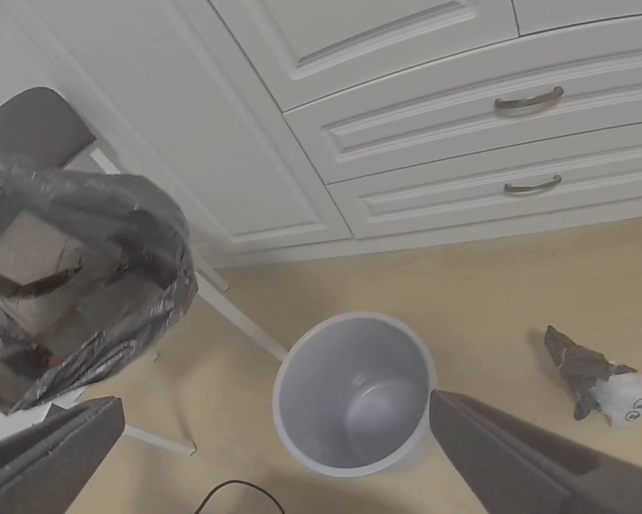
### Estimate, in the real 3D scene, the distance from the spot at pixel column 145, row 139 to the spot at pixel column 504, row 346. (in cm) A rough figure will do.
About 86 cm, straight-line.

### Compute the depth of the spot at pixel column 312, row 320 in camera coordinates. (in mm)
The depth is 827 mm.

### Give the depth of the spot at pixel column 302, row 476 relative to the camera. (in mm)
Roughly 594 mm from the viewpoint.

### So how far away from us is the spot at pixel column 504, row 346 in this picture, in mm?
I'd estimate 596 mm.

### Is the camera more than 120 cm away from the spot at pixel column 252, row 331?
no

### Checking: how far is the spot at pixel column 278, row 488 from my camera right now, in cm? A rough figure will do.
Roughly 59 cm.

